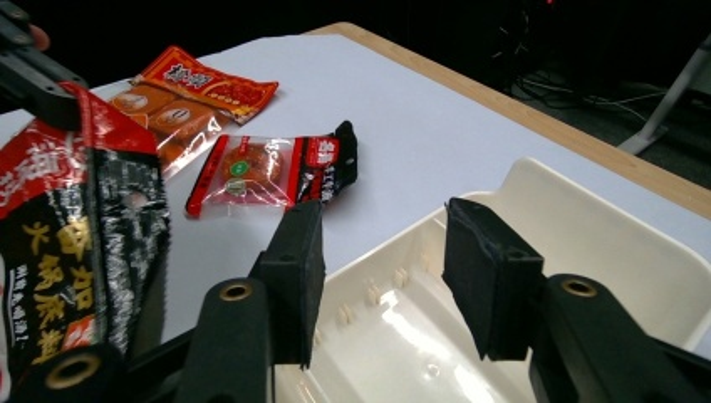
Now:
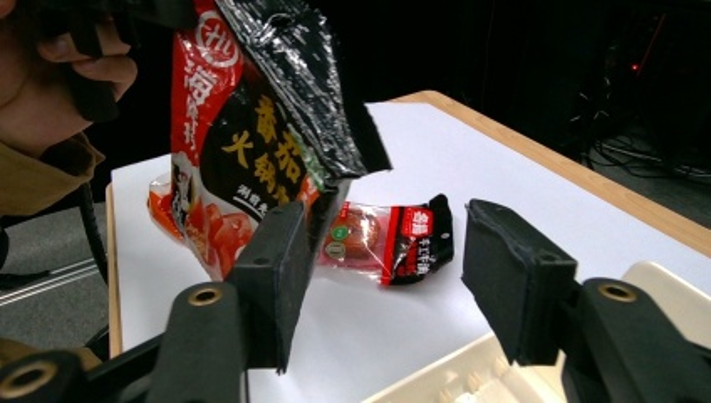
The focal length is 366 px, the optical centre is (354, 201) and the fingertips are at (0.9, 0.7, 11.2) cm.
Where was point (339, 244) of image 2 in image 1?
[239, 179]
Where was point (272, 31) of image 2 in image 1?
out of view
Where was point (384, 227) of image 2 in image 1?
[288, 159]
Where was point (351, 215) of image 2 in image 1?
[251, 150]
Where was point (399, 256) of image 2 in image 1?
[304, 185]
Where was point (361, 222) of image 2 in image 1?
[262, 156]
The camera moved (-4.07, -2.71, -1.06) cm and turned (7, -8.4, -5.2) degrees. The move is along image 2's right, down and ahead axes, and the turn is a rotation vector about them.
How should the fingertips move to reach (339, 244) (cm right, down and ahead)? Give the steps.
In image 1: (239, 179)
Lens distortion: small
Without the rotation = (239, 179) rotated by (-7, 8.4, 5.2) degrees = (296, 216)
Parallax in x = 296 - 339 = -43 px
Pixels from centre = 296 - 354 = -58 px
Depth = (focal length * move right - pixels from centre * move ahead) / parallax = (366 * (-4.07) - (-58) * (-1.06)) / (-43) = (-1489.62 - 61.48) / (-43) = -1551.1 / (-43) = 36.1 cm
Right of the camera = (x - centre x) * depth / focal length = (339 - 354) * 36.1 / 366 = -1.5 cm
Down from the camera = (y - centre y) * depth / focal length = (244 - 201) * 36.1 / 366 = 4.2 cm
Offset = (right, down, depth) - fingertips = (-1.5, 4.2, 36.1) - (0.9, 0.7, 11.2) = (-2.4, 3.5, 24.9) cm
Would the fingertips close on that exact spot? no
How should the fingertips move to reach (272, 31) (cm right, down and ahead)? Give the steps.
In image 1: out of view, so can't triangulate
Depth: about 15.5 cm
Right of the camera = (x - centre x) * depth / focal length = (272 - 354) * 15.5 / 366 = -3.5 cm
Down from the camera = (y - centre y) * depth / focal length = (31 - 201) * 15.5 / 366 = -7.2 cm
Offset = (right, down, depth) - fingertips = (-3.5, -7.2, 15.5) - (0.9, 0.7, 11.2) = (-4.4, -7.9, 4.3) cm
Would the fingertips close on that exact spot? no
